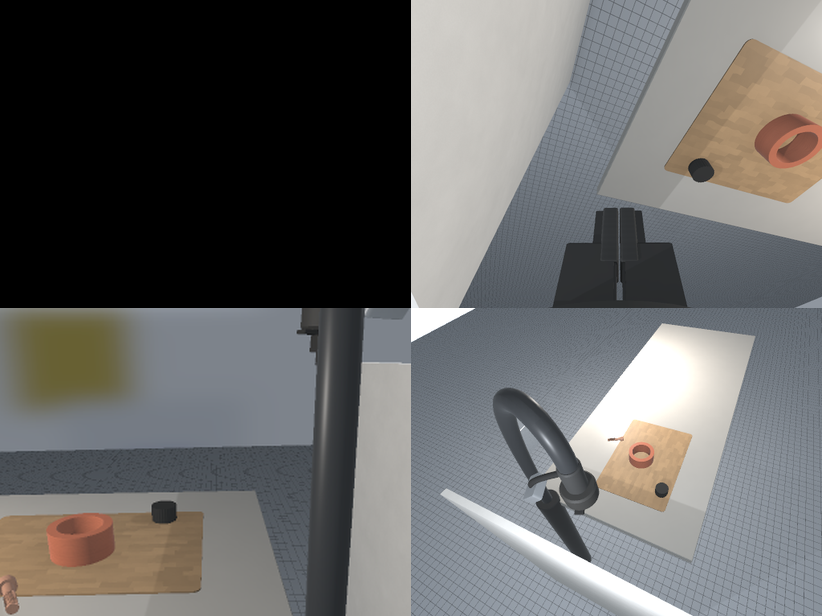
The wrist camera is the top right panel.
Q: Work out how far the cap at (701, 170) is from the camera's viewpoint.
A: 0.445 m
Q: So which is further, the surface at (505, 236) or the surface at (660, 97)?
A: the surface at (505, 236)
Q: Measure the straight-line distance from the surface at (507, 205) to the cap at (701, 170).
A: 0.419 m
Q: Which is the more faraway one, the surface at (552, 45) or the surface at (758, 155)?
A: the surface at (758, 155)
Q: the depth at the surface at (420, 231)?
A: 0.137 m
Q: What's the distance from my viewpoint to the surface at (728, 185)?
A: 0.521 m
